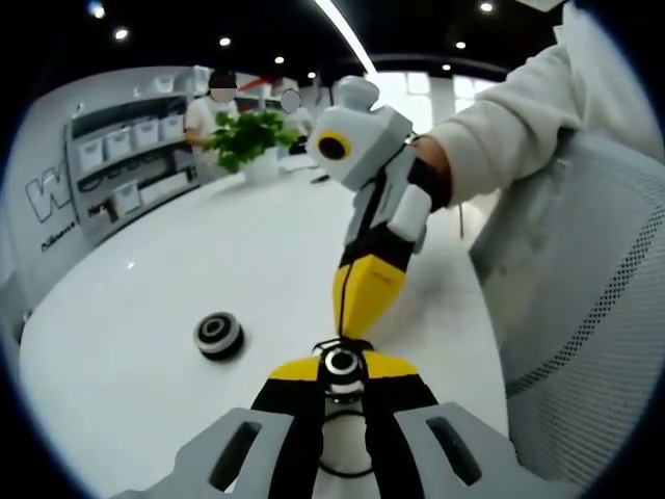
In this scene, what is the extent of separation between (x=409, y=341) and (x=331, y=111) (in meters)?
0.183

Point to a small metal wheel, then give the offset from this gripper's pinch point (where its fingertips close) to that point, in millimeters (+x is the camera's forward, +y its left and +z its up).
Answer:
(341, 363), offset (7, 2, -7)

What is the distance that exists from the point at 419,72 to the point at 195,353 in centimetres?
579.7

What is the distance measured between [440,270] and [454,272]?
0.054 ft

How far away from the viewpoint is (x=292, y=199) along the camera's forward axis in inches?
19.88

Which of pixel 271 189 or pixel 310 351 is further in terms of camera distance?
pixel 271 189

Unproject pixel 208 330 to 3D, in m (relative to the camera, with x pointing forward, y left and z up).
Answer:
(0.147, 0.103, -0.060)

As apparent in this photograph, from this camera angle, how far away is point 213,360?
142 millimetres

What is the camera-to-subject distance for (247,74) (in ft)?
9.043

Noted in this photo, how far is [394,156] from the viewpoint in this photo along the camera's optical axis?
6.26 inches

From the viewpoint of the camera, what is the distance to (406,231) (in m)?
0.130

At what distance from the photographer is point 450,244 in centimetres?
26.0

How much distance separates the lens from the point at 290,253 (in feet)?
0.914

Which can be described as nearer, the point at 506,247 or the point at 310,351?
the point at 310,351

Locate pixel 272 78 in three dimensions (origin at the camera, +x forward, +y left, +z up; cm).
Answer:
(319.9, 129.7, 349.1)

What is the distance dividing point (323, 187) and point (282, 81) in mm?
4577

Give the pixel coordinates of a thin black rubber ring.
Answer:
(343, 449)

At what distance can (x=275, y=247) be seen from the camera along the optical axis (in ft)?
0.971

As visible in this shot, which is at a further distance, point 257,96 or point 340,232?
point 257,96
